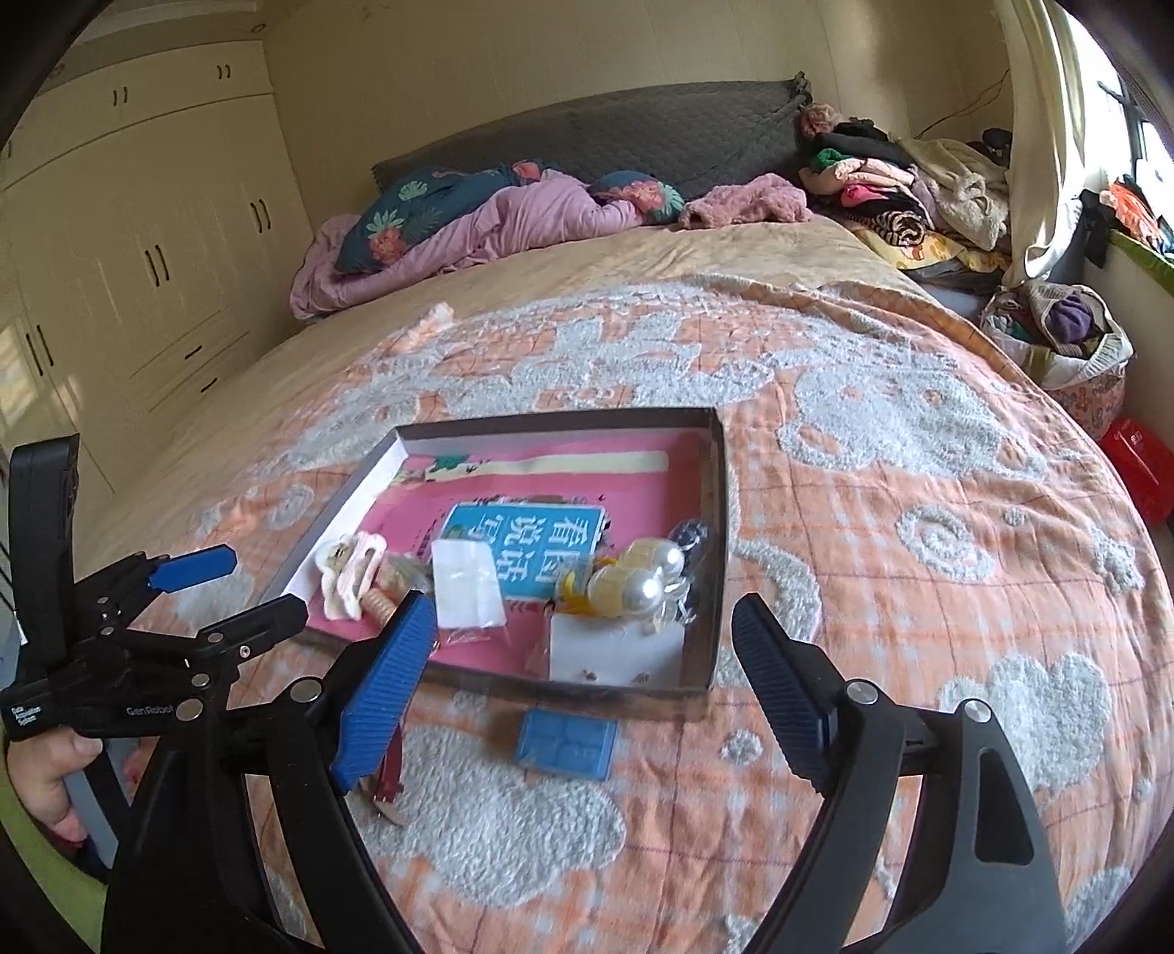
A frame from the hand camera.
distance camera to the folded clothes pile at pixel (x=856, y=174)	101.6 centimetres
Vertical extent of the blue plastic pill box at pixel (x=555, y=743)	1.5 centimetres
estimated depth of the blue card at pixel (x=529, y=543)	30.4 centimetres
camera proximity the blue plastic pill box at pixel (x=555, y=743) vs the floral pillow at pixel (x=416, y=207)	the blue plastic pill box
